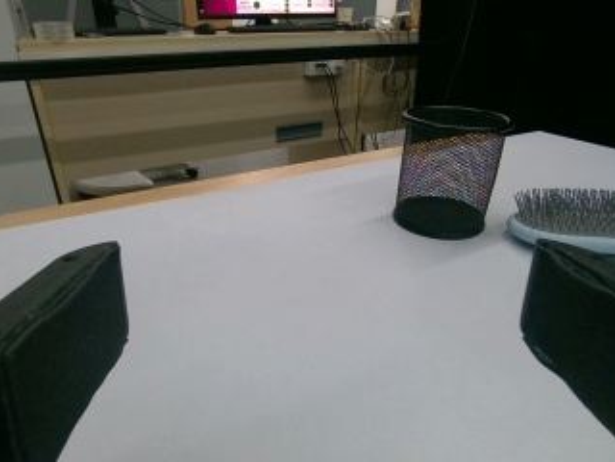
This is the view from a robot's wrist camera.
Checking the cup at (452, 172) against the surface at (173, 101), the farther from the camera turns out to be the surface at (173, 101).
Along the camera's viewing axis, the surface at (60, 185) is 1.29 m out.
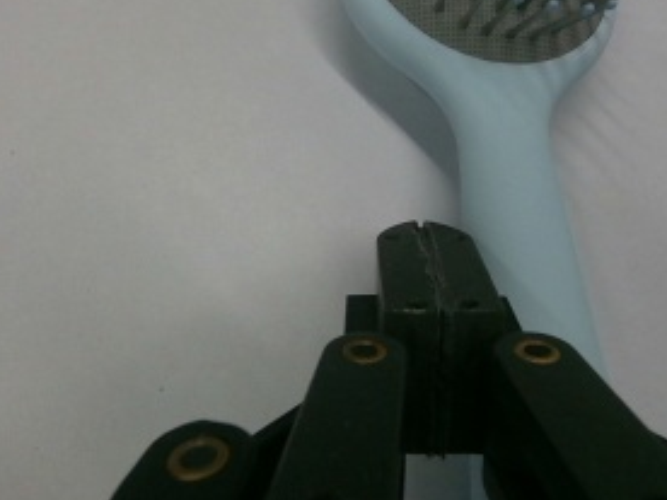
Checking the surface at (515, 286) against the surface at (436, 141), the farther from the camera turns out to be the surface at (436, 141).
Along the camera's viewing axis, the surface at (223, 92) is 0.13 m out.
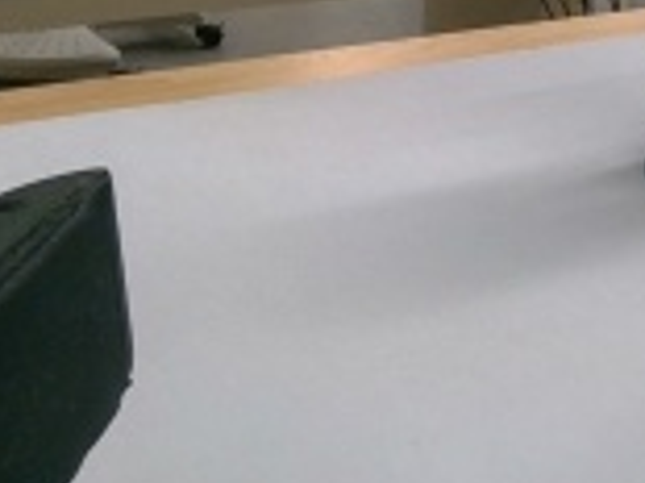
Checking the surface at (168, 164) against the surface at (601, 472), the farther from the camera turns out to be the surface at (168, 164).
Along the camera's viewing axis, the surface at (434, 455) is 0.24 m out.
